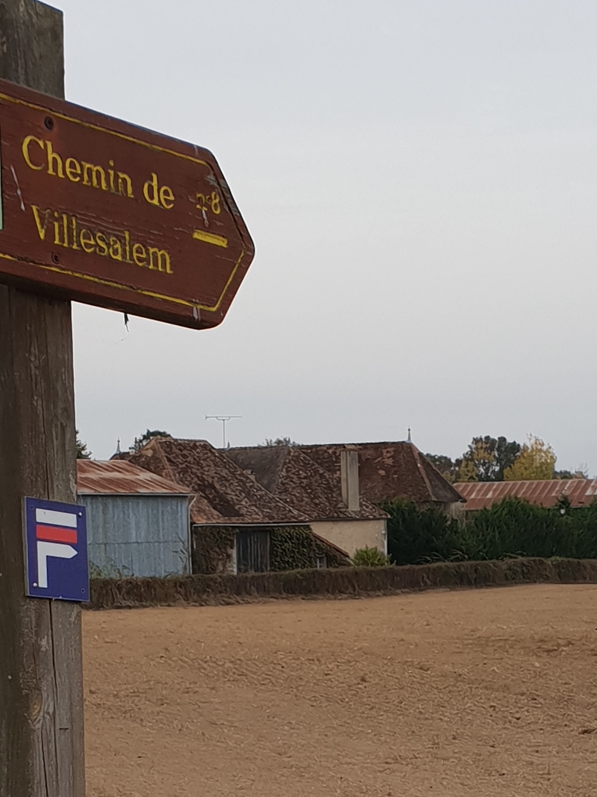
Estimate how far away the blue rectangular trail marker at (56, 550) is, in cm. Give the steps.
Opposite edges: (55, 501), (60, 601)
Real size across the line of sight ≈ 21.1 cm
Size in the image = √((60 - 55)² + (601 - 501)²) = 100 px
Focal length ≈ 1390 px
Depth = focal length × real size / size in the image = 1390 × 21.1 / 100 = 293.3 cm
